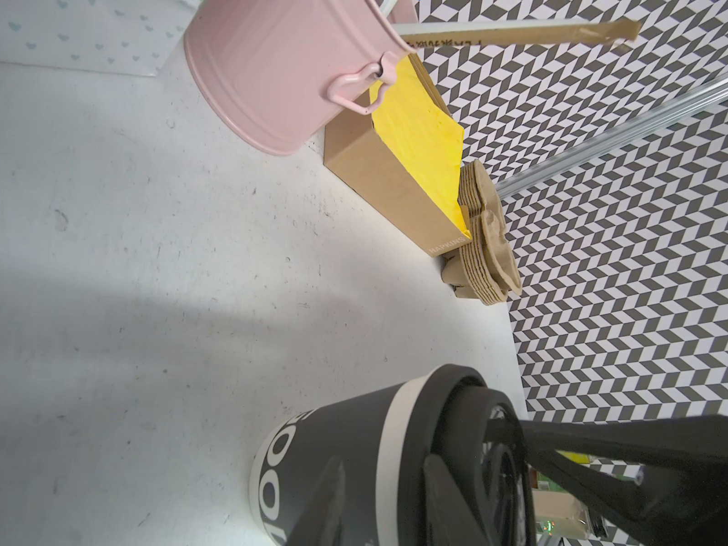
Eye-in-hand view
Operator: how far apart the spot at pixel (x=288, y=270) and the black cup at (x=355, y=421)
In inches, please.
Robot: 5.0 in
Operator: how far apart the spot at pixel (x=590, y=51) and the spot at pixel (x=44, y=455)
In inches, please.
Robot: 31.4 in
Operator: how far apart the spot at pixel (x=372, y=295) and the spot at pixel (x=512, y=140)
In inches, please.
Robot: 24.8 in
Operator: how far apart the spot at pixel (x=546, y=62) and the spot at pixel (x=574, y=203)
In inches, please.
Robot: 12.8 in
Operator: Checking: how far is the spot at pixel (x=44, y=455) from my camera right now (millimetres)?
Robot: 106 mm
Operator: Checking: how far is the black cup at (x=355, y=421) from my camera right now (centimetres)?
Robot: 11.8 cm
